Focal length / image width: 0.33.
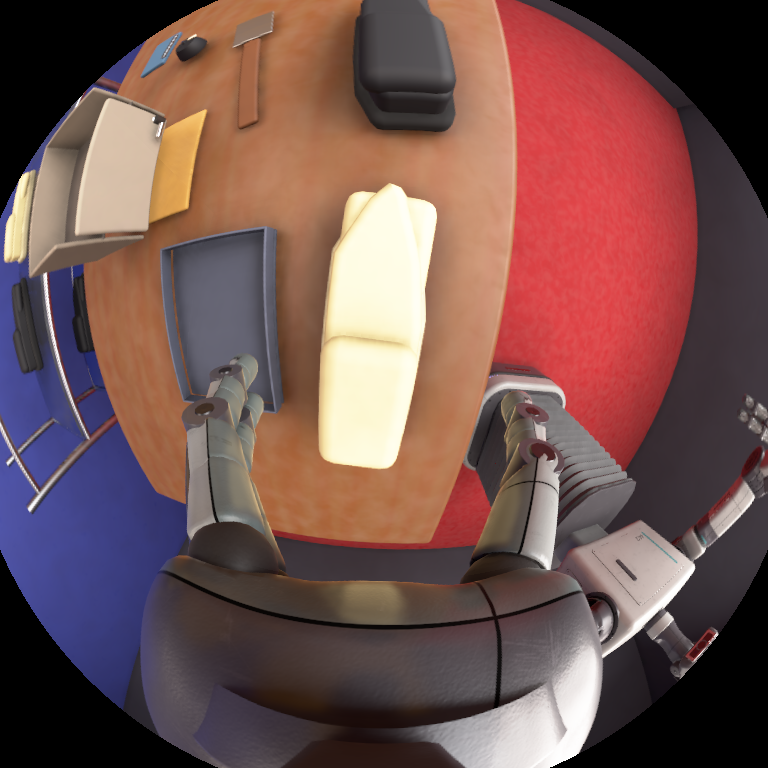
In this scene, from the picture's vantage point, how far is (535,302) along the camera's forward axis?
38.79 inches

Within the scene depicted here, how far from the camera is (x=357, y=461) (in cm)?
22.9

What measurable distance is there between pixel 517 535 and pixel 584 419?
1800 millimetres

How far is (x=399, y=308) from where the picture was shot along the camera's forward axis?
0.187 metres

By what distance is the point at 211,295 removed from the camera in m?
0.228

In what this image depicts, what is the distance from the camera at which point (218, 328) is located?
246 mm

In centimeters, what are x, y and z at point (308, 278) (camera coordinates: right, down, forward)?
(-7.6, -10.6, 23.0)

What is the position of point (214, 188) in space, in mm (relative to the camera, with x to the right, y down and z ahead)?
(-189, -218, 175)

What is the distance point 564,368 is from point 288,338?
54.91 inches

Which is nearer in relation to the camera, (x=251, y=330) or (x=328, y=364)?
(x=328, y=364)

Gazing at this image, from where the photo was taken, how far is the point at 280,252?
0.217 m

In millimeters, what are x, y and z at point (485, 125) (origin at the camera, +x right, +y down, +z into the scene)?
(107, -272, 148)

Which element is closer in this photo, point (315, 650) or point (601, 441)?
point (315, 650)

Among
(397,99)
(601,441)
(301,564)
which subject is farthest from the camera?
(301,564)

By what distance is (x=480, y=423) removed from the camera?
38.07 inches

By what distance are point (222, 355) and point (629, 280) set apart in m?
1.826

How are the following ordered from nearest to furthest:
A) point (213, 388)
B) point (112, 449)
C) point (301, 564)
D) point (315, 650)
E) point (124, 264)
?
point (315, 650)
point (213, 388)
point (124, 264)
point (112, 449)
point (301, 564)

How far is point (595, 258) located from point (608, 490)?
1.140 m

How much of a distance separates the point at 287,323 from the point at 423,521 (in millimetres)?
388

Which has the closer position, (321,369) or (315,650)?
(315,650)

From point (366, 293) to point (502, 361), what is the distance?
1105 millimetres

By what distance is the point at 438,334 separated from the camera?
0.256 m

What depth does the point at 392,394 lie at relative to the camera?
19.7 cm
